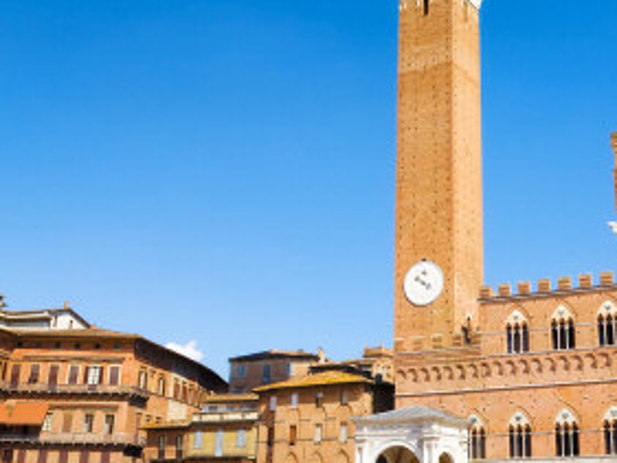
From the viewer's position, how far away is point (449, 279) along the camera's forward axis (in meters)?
56.3

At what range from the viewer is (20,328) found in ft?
250

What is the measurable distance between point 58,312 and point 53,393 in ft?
35.0

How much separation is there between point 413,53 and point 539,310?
63.3ft

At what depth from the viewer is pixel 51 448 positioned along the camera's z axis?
6929 centimetres

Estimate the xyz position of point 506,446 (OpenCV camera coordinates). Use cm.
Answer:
(1028, 1115, 5168)

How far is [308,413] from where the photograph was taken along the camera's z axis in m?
59.7

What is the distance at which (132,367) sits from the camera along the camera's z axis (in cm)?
7041

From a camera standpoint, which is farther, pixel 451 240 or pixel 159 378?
pixel 159 378

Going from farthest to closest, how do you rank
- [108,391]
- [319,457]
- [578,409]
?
[108,391] > [319,457] > [578,409]

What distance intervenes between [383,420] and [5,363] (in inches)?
1246

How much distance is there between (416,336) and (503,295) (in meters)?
5.86

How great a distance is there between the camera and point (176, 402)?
77.0 m

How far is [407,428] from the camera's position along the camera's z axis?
5066 centimetres

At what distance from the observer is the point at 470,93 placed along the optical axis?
6221 centimetres

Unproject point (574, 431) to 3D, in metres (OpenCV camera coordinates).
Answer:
(13.39, 10.09, 49.71)

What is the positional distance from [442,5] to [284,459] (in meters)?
29.4

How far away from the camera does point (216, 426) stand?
66390 millimetres

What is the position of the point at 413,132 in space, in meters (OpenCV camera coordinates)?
(6.50, -6.09, 60.75)

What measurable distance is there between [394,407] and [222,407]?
16428mm

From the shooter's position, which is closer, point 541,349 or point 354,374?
point 541,349

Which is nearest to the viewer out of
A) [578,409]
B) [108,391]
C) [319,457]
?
[578,409]

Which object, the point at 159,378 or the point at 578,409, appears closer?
the point at 578,409
